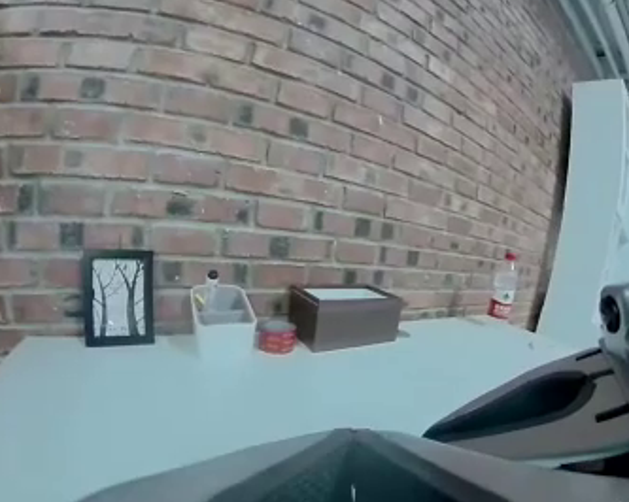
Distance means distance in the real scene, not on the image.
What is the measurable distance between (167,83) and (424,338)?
707 millimetres

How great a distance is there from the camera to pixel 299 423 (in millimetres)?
287

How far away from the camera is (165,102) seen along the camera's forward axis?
17.01 inches

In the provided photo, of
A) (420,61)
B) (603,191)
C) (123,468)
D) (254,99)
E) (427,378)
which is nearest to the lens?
(123,468)

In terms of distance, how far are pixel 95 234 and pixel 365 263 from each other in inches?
20.96

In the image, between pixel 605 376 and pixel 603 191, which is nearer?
pixel 605 376

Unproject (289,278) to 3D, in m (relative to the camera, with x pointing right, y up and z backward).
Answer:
(-0.050, -0.055, -0.575)

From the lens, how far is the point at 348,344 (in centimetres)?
50.4

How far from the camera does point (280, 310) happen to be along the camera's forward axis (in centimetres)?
57.4

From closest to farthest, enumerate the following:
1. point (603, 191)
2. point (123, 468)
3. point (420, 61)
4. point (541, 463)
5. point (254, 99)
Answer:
point (541, 463) → point (123, 468) → point (254, 99) → point (420, 61) → point (603, 191)

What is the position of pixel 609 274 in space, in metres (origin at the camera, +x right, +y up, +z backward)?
(1.345, -0.062, -0.912)

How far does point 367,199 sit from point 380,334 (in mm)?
301

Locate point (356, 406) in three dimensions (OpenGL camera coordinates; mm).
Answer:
(50, -199, -328)

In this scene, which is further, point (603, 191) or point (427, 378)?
point (603, 191)

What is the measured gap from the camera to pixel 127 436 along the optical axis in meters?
0.225

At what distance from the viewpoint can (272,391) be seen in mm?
345

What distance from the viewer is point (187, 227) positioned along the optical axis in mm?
477

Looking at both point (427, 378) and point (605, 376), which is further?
point (427, 378)

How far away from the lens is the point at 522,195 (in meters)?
0.959

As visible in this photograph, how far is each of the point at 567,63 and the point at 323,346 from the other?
1941mm

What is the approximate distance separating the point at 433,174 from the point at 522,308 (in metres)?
0.893

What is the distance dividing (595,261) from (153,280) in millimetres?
1546

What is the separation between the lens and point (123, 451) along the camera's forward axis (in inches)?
8.05
